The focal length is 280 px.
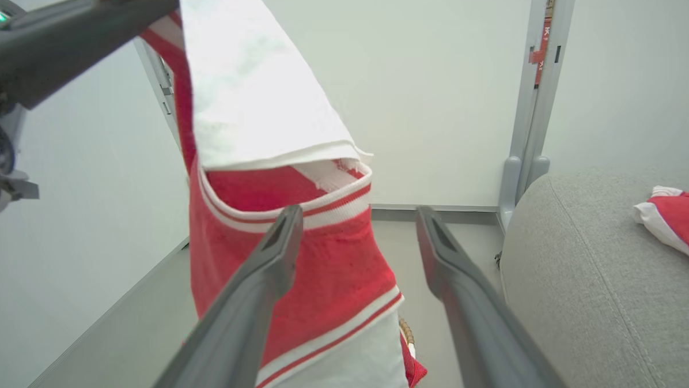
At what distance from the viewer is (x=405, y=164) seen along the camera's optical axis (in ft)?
2.672

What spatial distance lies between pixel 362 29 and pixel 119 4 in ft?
2.161

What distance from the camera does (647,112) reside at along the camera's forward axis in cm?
59.9

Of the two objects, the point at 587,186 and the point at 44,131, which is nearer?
the point at 587,186

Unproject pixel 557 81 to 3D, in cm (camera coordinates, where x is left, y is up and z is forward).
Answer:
(-48.5, 25.5, 62.1)

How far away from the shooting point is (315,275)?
14.2 cm

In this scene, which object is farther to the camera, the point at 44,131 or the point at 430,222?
the point at 44,131

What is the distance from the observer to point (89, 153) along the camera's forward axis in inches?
24.16

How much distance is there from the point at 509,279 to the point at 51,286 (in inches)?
34.88

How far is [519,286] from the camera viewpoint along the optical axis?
0.426m

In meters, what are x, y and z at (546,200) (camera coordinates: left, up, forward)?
(-0.308, -0.010, 0.422)

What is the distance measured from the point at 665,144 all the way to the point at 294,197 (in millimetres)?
926

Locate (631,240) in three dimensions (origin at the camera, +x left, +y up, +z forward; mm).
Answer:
(-308, -50, 290)

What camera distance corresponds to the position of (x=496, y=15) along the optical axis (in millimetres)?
591

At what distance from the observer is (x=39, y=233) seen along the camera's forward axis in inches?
21.04

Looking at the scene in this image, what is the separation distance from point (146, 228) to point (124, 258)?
8.7cm

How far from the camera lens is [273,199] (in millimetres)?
136

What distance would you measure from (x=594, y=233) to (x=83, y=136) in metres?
0.919

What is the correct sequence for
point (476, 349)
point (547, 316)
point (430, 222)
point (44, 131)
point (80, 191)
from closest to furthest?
point (476, 349)
point (430, 222)
point (547, 316)
point (44, 131)
point (80, 191)

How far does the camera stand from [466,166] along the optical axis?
0.774 m

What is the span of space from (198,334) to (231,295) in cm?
1.1

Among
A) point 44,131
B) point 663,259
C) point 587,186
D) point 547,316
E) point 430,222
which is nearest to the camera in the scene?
point 430,222

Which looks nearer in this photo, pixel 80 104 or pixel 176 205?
pixel 80 104
